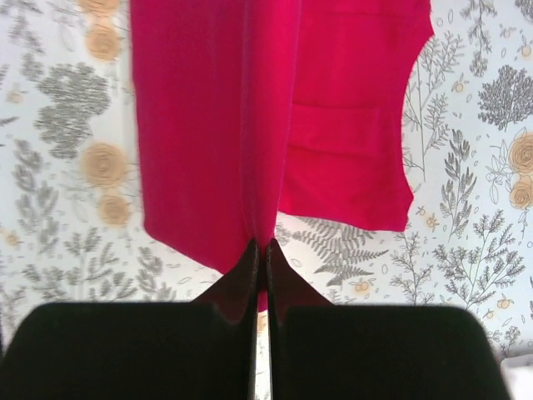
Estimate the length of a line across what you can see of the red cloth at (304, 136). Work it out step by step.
Physical size ≈ 24.1 cm
Endpoints: (138, 136), (400, 136)
Size in pixels = 400 - 138 = 262 px
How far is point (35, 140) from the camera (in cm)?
28.8
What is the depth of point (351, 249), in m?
0.327
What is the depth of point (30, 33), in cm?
27.3
